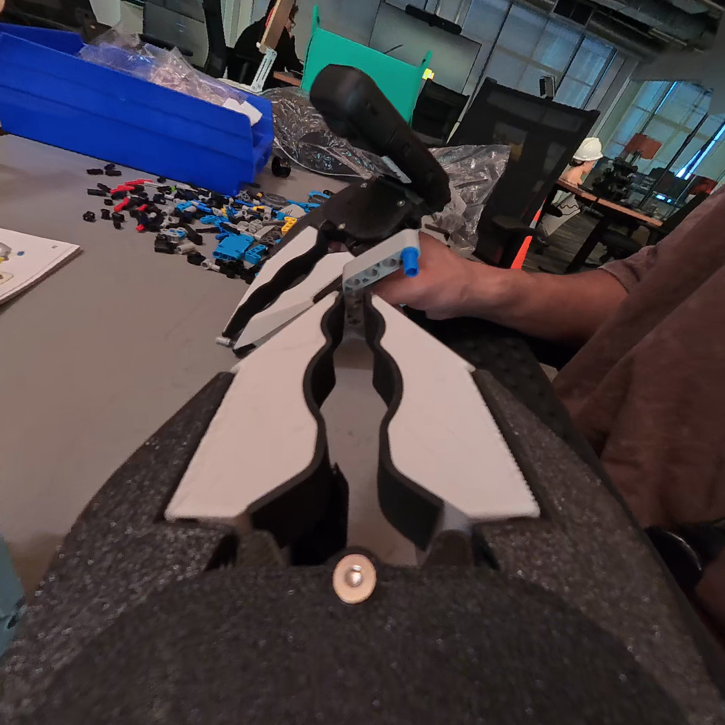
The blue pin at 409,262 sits 120 mm from the camera.
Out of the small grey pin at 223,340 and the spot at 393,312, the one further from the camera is the small grey pin at 223,340.
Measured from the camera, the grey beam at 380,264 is 126 mm away.
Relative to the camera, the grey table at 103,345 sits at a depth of 229 mm.
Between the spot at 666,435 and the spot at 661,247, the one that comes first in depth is the spot at 666,435.
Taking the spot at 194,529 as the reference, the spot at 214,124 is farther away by 352 mm.
